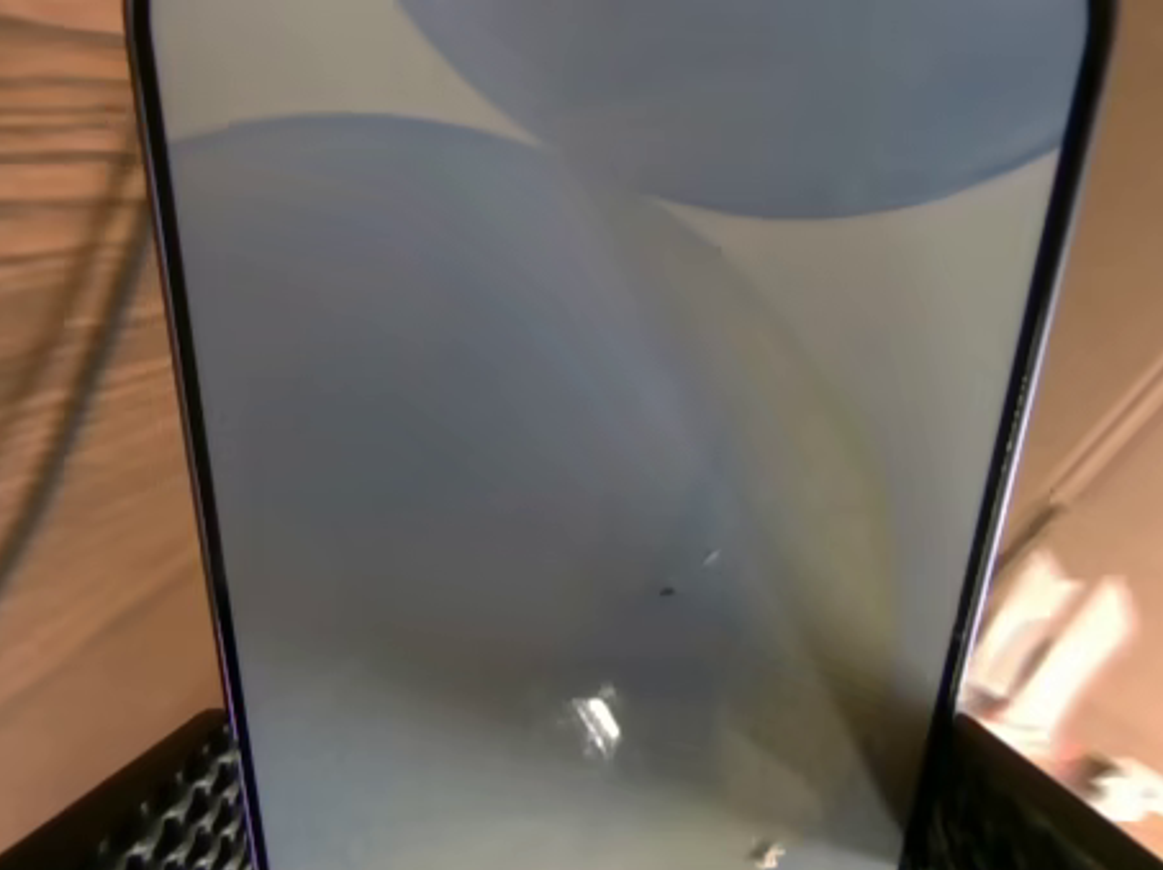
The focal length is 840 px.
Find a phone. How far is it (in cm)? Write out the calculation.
Position in the image: (612, 252)
Edge pixels: (191, 461), (1012, 461)
Span in pixels = 1012 - 191 = 821 px
True span ≈ 7.6 cm
Depth = focal length * true span / span in pixels = 840 * 7.6 / 821 = 7.8 cm
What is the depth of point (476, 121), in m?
0.069
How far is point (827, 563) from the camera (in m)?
0.079
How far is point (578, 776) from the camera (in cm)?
8.6
